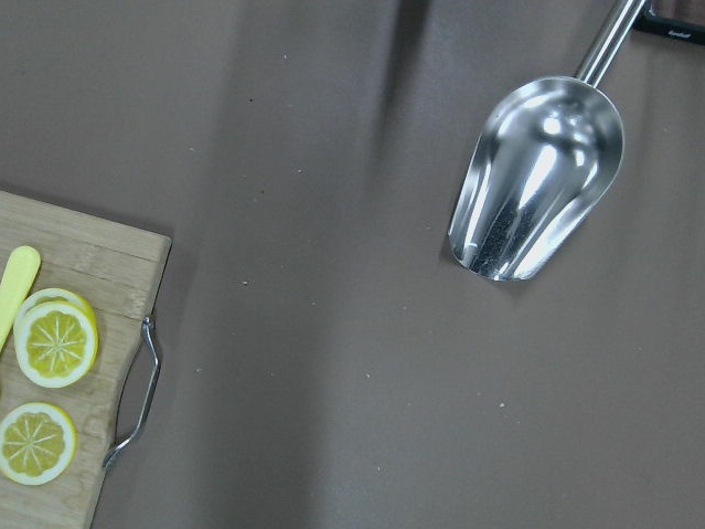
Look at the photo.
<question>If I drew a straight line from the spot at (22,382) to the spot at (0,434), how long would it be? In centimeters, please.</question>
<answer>3.9cm</answer>
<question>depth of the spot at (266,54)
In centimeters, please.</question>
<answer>40.2cm</answer>
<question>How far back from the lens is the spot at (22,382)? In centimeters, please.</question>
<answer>37.4cm</answer>
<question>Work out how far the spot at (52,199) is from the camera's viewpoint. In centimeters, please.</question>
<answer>39.9cm</answer>
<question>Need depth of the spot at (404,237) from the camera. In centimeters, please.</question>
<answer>39.3cm</answer>
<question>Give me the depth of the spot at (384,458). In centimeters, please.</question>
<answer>38.4cm</answer>
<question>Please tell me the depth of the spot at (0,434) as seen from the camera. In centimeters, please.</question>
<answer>36.8cm</answer>
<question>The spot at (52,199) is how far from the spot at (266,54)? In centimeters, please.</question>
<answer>20.2cm</answer>
